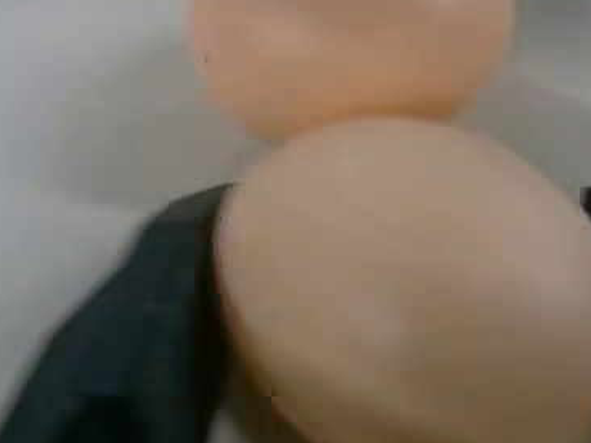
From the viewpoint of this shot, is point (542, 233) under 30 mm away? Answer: No
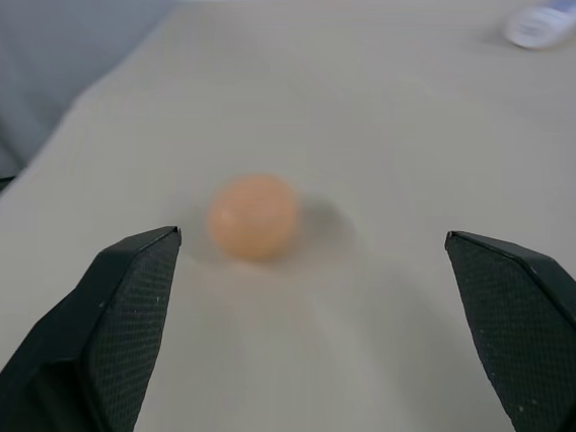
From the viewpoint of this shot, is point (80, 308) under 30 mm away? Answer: No
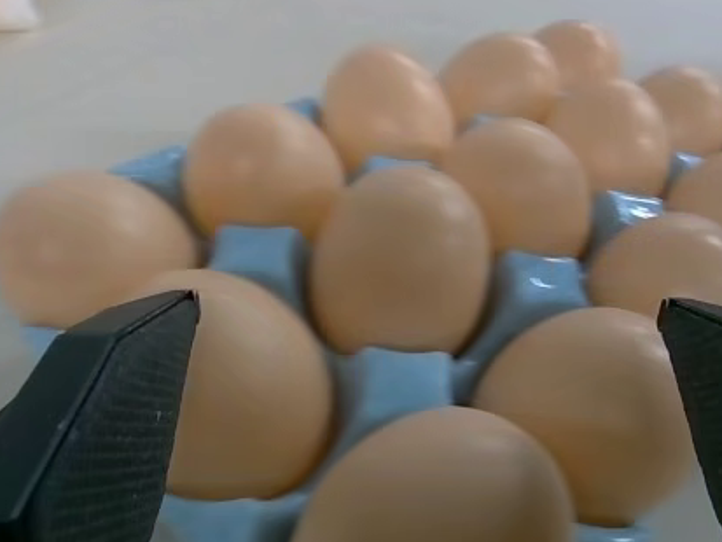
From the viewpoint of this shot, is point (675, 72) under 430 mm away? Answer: Yes
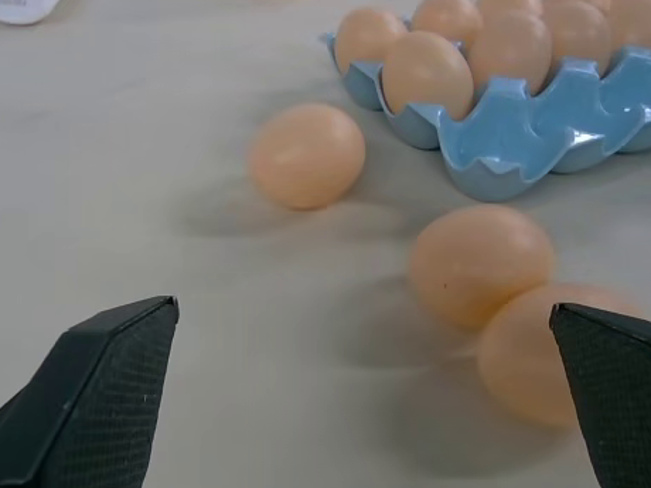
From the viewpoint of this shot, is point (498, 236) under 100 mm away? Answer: No
